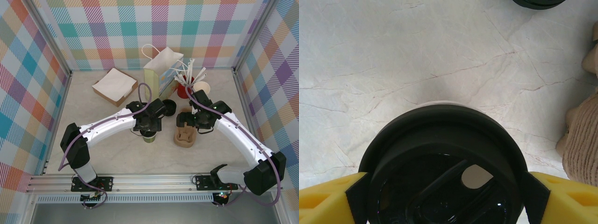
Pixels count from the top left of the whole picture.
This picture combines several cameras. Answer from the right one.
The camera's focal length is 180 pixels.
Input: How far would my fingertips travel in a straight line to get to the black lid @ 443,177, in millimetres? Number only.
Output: 10
